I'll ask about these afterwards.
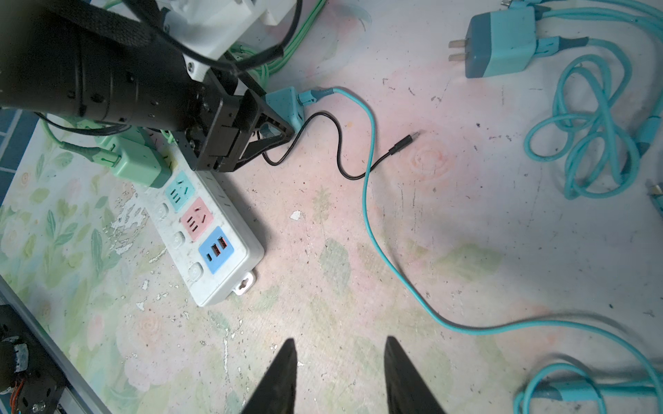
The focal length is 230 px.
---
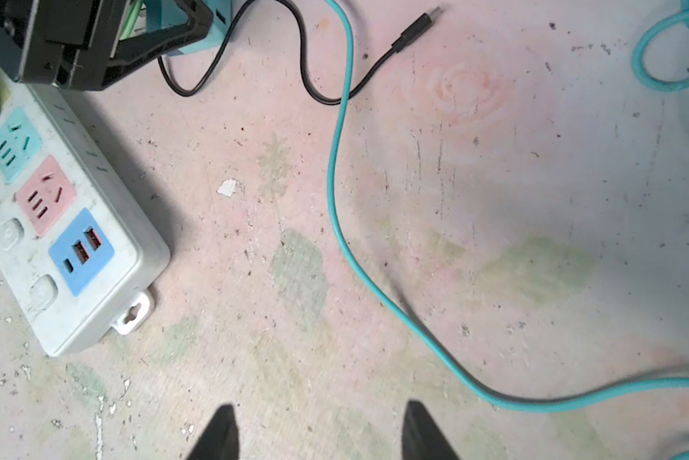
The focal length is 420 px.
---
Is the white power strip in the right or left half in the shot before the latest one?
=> left
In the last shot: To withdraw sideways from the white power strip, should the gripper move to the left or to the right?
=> right
